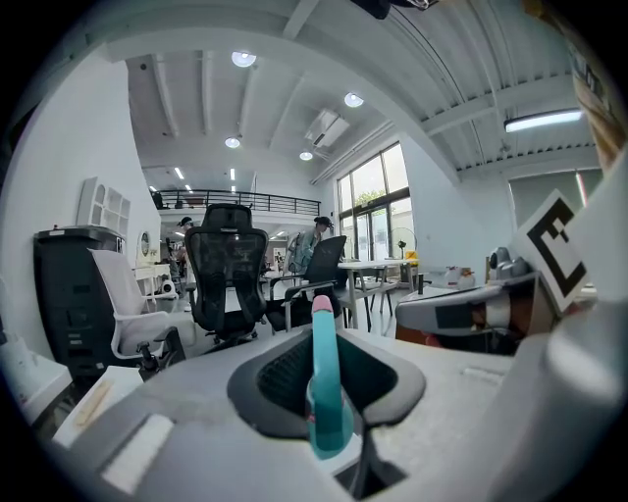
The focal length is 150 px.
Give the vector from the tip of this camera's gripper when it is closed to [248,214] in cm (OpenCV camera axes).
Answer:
(-45.1, -31.4, 77.7)

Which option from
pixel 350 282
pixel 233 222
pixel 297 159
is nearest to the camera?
pixel 233 222

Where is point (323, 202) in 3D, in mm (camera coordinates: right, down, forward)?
(246, -2190, 6012)

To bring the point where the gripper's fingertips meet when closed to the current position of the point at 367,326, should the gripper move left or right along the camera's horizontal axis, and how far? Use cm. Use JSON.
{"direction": "right", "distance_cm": 57.7}

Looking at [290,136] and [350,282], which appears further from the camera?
[290,136]

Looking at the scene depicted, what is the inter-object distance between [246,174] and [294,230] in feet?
9.942

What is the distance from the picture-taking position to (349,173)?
5.065 m

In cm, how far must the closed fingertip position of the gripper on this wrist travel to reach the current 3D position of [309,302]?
107.8

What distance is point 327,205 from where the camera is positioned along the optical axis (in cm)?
580.6

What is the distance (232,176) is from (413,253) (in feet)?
21.307

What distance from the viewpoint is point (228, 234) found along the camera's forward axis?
2.587 feet

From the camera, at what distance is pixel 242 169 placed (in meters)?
4.874

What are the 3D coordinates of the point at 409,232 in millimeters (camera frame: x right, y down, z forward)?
(2409, -566, 3490)

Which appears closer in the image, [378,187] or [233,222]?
[233,222]

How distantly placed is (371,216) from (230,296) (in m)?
4.667

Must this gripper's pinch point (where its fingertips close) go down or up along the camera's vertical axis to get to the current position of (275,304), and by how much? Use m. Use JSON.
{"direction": "down", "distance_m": 0.336}

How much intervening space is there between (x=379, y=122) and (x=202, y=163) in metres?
6.030

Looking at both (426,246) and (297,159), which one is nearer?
(426,246)

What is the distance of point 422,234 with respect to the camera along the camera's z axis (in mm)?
3040

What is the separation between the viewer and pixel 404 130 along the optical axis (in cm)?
129.8

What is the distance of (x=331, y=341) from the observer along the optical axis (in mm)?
87

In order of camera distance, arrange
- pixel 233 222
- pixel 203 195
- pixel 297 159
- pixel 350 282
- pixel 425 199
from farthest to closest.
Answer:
pixel 297 159, pixel 203 195, pixel 425 199, pixel 350 282, pixel 233 222

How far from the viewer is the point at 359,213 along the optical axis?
4.891 m

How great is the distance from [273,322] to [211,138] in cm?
660.3

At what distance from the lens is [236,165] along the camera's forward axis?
4723mm

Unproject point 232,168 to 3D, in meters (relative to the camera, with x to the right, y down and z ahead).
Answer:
(-3.214, -3.260, 4.659)

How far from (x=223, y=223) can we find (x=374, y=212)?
4565 mm
